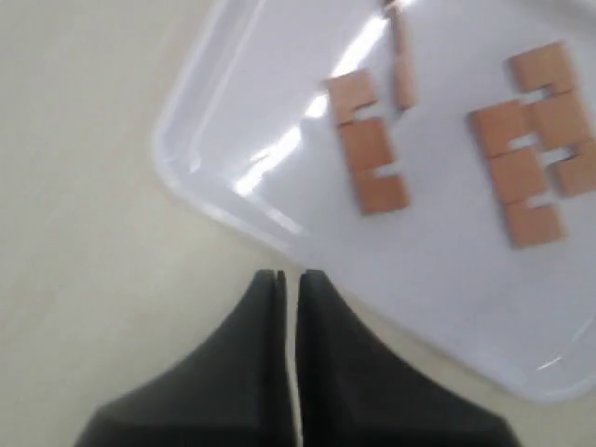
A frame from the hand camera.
<question>The spot at pixel (498, 225) from the spot at pixel (205, 393), distance (mm)? Just the number.</question>
<answer>210</answer>
<question>The spot at pixel (519, 272) from the spot at pixel (169, 46), distance (mm)? Just the number.</question>
<answer>216</answer>
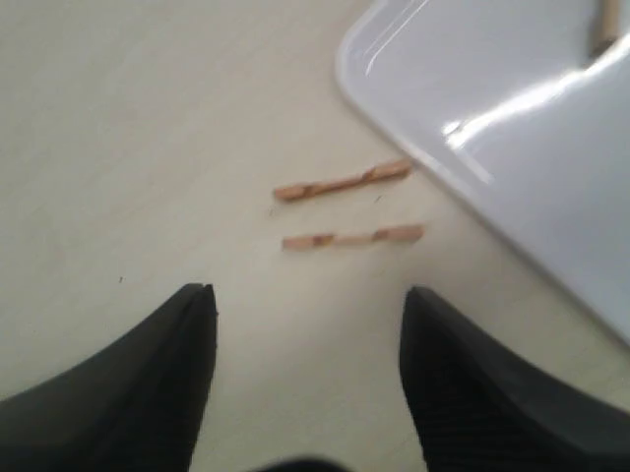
<question>The spot at pixel (453, 121) from the spot at pixel (361, 190), distance (mm)? Just the number.</question>
<answer>63</answer>
<question>The spot at pixel (66, 314) from the spot at pixel (315, 199), distance (mm)? Just the number.</question>
<answer>185</answer>
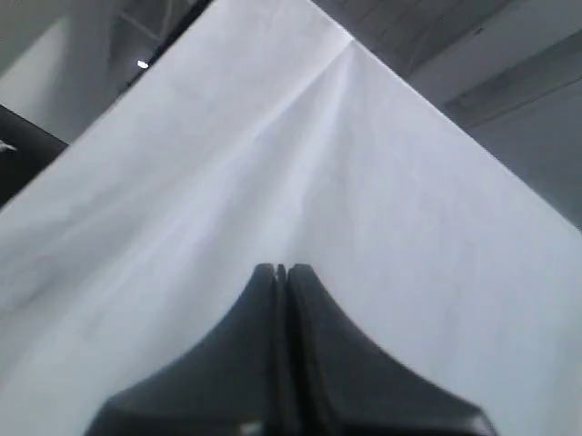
<question>The spot at pixel (325, 209) from the spot at pixel (543, 343), distance (mm)? Just the number.</question>
<answer>262</answer>
<question>The spot at pixel (423, 180) from the spot at pixel (317, 176), distance (mm)? Just the number.</question>
<answer>118</answer>
